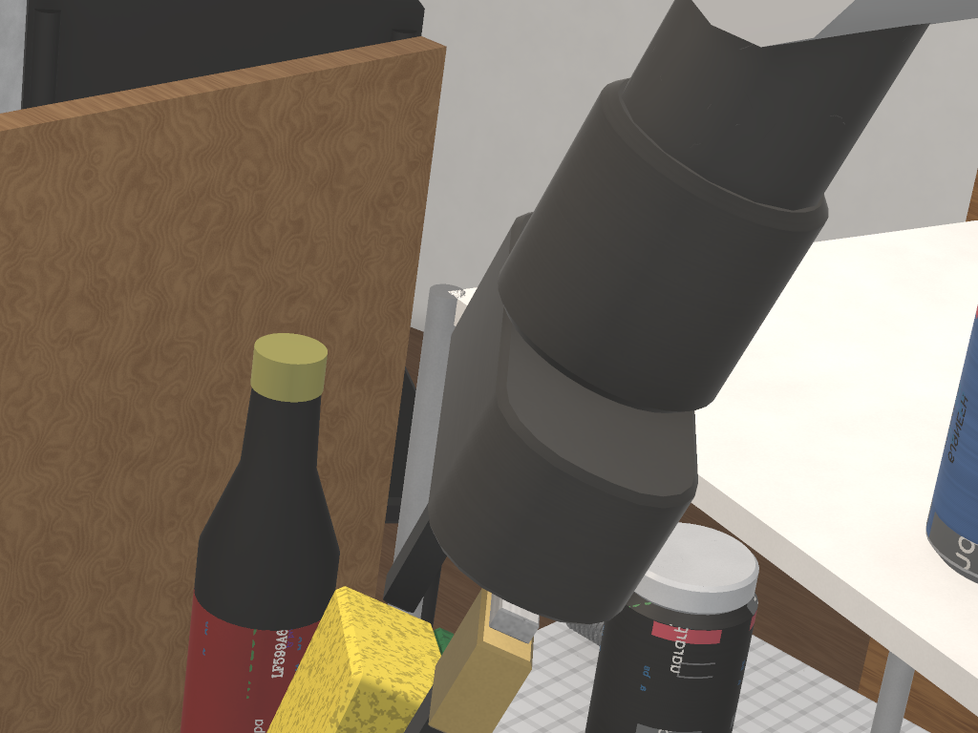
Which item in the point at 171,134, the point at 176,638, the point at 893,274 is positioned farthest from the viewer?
the point at 176,638

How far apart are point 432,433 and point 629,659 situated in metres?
0.29

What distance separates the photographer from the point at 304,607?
1.02 metres

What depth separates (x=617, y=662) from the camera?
1.14 metres

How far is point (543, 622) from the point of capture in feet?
10.36

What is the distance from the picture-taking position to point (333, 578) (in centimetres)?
103.1

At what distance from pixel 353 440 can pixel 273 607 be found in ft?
1.43

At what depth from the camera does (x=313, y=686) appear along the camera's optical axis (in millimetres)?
637

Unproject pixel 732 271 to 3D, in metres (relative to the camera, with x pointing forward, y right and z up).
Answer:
(0.537, 0.053, 0.021)

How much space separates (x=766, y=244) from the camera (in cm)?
53.6

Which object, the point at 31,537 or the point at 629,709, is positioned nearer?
the point at 629,709

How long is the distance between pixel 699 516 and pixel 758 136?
2984 mm

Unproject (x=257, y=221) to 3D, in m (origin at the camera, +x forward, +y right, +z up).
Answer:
(1.311, -0.124, 0.078)

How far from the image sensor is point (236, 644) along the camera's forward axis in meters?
1.02

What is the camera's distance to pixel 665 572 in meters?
1.11

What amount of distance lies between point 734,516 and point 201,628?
0.36 meters

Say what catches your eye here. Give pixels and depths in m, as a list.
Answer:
- jar (679, 640): 1.114 m

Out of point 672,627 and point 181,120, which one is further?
point 181,120
